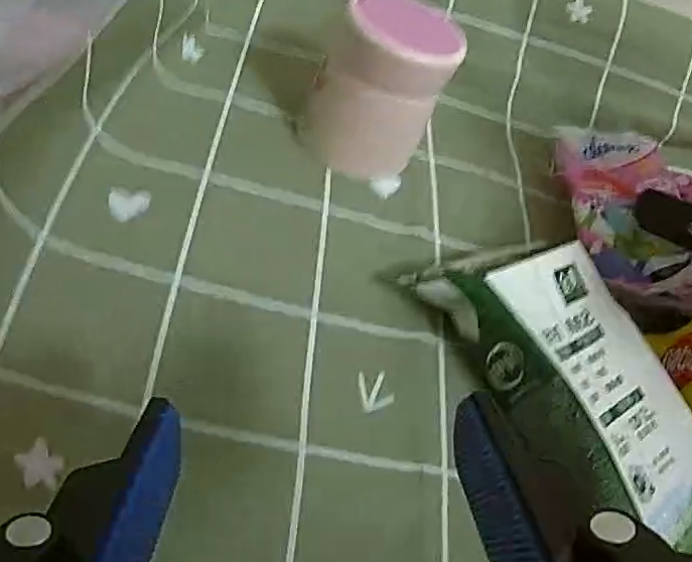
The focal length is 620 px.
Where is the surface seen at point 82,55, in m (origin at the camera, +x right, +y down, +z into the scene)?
(-0.084, -0.072, 0.178)

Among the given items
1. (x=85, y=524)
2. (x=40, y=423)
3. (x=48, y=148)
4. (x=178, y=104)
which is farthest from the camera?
(x=178, y=104)

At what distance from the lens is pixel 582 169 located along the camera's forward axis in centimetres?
27.5

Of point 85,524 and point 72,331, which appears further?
point 72,331

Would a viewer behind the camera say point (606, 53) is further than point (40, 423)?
Yes

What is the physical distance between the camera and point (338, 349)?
209mm

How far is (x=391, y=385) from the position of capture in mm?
208

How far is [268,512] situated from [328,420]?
0.037m

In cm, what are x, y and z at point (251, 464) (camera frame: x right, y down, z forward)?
(-2.7, 5.4, 17.5)

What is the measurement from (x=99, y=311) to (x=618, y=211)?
0.716 feet

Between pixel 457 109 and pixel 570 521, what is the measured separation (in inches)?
10.50

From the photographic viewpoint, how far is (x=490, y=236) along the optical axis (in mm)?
268

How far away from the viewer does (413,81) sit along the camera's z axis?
22.3cm

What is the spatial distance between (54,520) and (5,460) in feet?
0.297

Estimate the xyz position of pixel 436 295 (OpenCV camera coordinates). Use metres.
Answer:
(0.033, 0.005, 0.228)

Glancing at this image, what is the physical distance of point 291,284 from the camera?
218 millimetres

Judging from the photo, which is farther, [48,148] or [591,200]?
[591,200]

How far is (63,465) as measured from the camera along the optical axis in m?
0.155

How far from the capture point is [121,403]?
0.564 ft

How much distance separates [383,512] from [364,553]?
0.015 m

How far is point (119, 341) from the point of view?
182 mm

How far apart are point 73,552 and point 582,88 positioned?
0.332 meters

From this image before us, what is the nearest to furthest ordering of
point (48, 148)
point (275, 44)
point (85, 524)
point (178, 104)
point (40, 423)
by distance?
point (85, 524)
point (40, 423)
point (48, 148)
point (178, 104)
point (275, 44)
